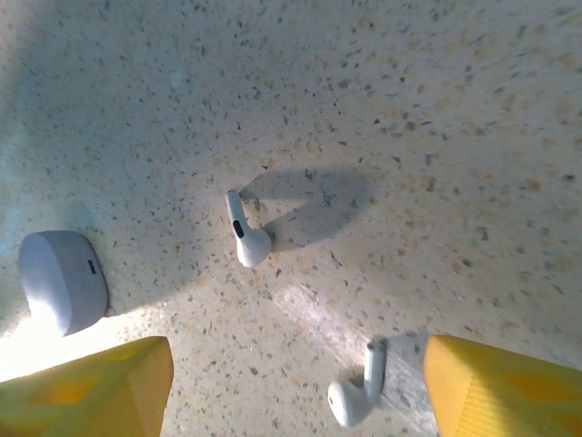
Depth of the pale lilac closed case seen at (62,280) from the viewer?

18.1 cm

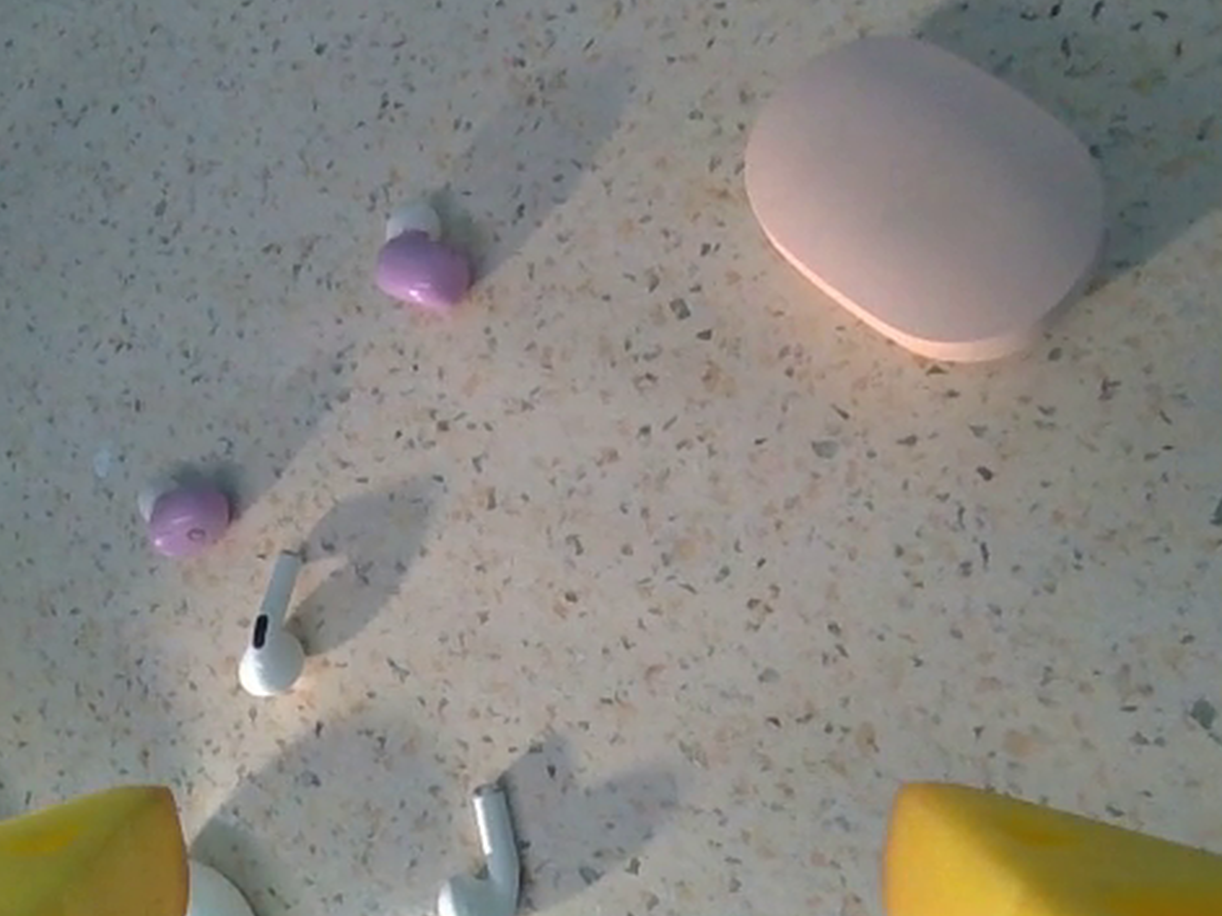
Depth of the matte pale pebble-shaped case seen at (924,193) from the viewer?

15.9 cm

